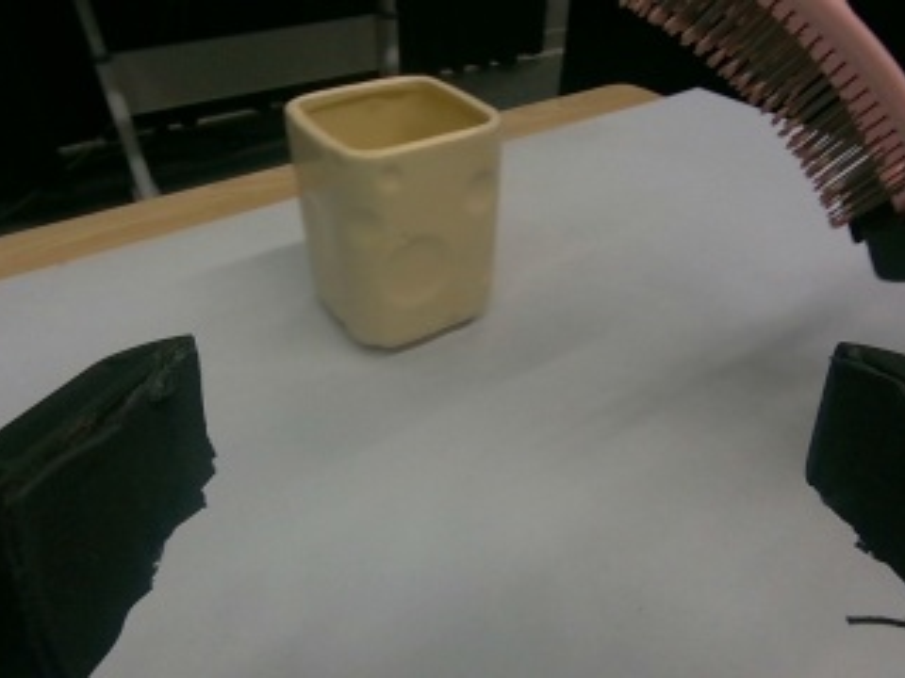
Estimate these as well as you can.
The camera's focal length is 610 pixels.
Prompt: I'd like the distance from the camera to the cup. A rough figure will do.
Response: About 260mm.

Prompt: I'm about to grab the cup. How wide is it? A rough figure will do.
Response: About 96mm.

